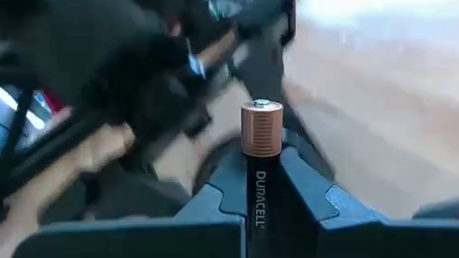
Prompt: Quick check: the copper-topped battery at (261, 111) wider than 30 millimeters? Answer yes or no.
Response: no

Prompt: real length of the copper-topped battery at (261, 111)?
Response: 19 millimeters

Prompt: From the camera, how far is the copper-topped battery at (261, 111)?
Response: 93 millimeters

